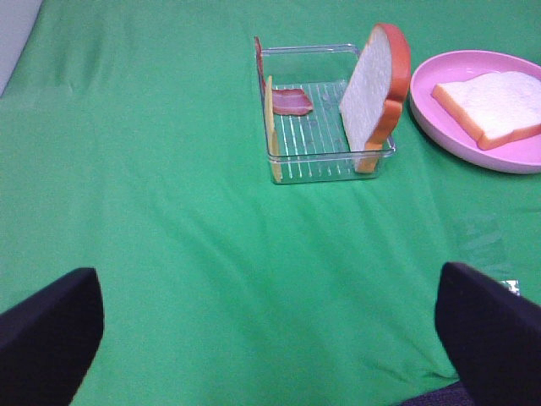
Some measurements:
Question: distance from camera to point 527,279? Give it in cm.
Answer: 39.3 cm

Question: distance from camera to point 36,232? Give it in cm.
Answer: 41.6 cm

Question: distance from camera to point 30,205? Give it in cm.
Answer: 43.5 cm

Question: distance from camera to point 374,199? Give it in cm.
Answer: 44.9 cm

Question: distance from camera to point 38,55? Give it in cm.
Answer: 59.7 cm

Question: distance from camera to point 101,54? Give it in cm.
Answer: 60.2 cm

